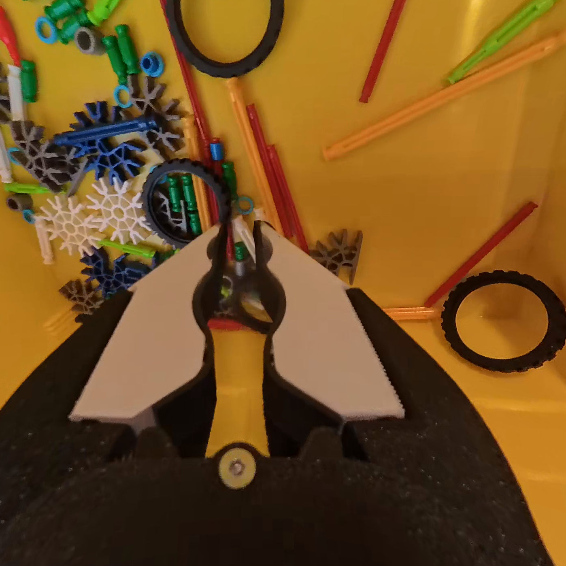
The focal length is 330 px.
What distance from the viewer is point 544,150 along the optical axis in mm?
139

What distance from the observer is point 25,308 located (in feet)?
0.58

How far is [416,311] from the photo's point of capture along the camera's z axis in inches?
7.11

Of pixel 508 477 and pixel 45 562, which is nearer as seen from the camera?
pixel 45 562

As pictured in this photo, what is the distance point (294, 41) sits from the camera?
0.12m

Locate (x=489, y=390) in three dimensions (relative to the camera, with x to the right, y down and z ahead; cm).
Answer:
(8.5, 4.4, 15.1)

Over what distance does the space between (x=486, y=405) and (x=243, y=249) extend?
0.405 ft

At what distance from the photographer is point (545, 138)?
136mm

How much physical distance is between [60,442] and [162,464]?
0.070 ft

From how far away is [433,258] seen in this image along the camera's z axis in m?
0.17

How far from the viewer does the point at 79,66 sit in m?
0.13

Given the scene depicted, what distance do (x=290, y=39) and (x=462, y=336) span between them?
15.6 centimetres

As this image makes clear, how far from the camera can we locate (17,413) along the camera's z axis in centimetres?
6.0

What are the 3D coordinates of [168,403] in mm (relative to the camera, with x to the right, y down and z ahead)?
(-23, 24, 65)

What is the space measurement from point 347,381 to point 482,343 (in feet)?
0.41

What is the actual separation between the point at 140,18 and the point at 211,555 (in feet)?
0.56

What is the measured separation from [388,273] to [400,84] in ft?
0.28

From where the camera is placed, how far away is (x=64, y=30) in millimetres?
119

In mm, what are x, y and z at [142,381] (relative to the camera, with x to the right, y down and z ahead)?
(-31, 21, 69)
